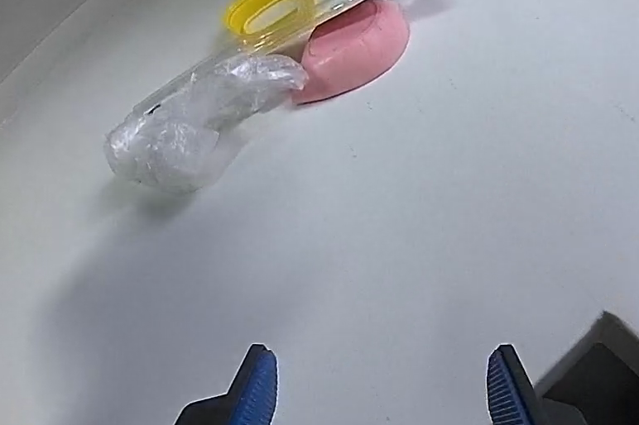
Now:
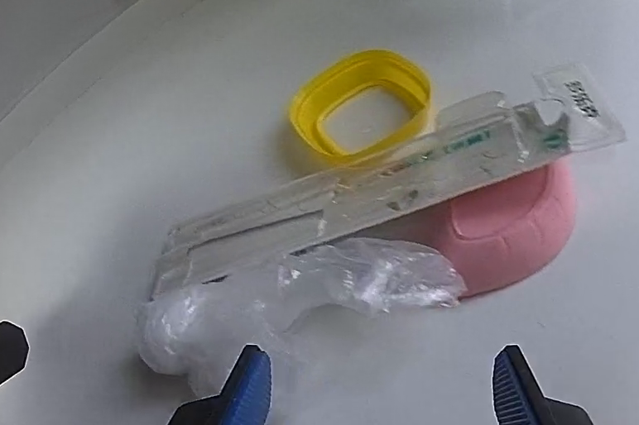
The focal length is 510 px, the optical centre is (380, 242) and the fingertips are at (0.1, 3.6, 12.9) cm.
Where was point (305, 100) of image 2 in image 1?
[236, 9]
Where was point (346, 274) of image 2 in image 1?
[225, 67]
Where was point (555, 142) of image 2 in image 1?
out of view
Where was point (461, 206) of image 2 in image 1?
[314, 39]
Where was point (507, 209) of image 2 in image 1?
[345, 36]
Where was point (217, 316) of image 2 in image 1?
[152, 128]
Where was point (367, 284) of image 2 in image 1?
[236, 67]
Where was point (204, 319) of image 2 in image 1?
[144, 132]
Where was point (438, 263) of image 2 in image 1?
[285, 59]
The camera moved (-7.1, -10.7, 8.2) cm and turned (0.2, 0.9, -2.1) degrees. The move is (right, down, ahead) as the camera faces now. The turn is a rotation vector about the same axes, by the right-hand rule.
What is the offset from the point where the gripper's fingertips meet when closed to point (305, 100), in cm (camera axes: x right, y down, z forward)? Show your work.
In image 1: (236, 9)
Lens distortion: too large to triangulate
Depth: about 27.7 cm
Right of the camera: about -4.3 cm
Down from the camera: about -8.0 cm
Offset = (right, down, depth) - fingertips = (-4.3, -8.0, 27.7) - (0.1, 3.6, 12.9) = (-4.4, -11.6, 14.8) cm
Between the fingers? no
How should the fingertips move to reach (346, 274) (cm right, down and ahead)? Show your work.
In image 1: (225, 67)
Lens distortion: too large to triangulate
Depth: about 17.0 cm
Right of the camera = (x - centre x) * depth / focal length = (346 - 380) * 17.0 / 510 = -1.1 cm
Down from the camera = (y - centre y) * depth / focal length = (274 - 242) * 17.0 / 510 = 1.1 cm
Offset = (right, down, depth) - fingertips = (-1.1, 1.1, 17.0) - (0.1, 3.6, 12.9) = (-1.2, -2.5, 4.1) cm
Between the fingers? no
